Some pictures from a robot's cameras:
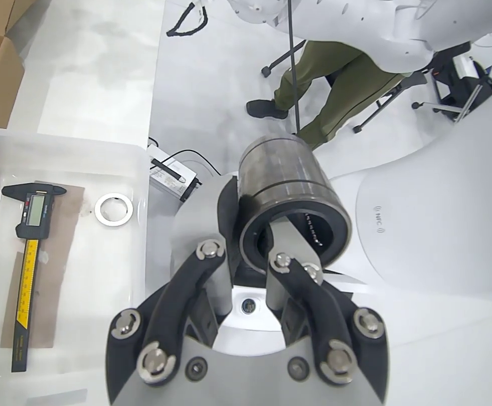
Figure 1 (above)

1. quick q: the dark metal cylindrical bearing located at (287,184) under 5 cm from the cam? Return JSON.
{"value": false}
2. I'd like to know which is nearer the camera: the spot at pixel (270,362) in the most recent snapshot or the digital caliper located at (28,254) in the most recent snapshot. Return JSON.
{"value": "spot at pixel (270,362) in the most recent snapshot"}
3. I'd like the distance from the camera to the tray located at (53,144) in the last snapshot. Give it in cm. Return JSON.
{"value_cm": 28}
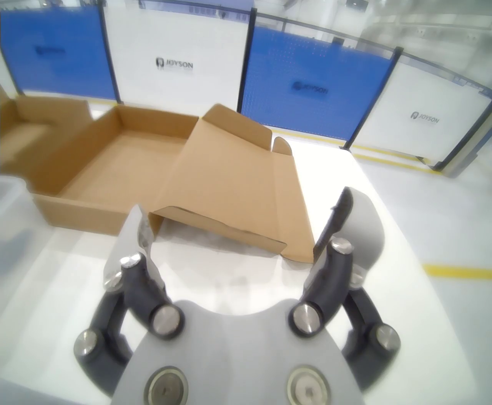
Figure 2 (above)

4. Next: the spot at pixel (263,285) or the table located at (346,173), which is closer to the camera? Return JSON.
{"value": "spot at pixel (263,285)"}
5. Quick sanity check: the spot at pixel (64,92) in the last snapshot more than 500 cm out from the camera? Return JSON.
{"value": false}
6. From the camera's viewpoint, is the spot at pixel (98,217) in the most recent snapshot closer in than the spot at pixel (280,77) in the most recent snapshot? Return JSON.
{"value": true}
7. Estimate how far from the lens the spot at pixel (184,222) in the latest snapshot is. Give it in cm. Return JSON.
{"value_cm": 25}
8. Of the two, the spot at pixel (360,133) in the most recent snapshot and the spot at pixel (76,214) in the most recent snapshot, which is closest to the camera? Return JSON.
{"value": "spot at pixel (76,214) in the most recent snapshot"}
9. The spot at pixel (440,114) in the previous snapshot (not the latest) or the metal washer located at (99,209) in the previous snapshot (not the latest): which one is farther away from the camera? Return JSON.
{"value": "spot at pixel (440,114) in the previous snapshot (not the latest)"}
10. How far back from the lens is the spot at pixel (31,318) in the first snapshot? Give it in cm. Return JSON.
{"value_cm": 30}
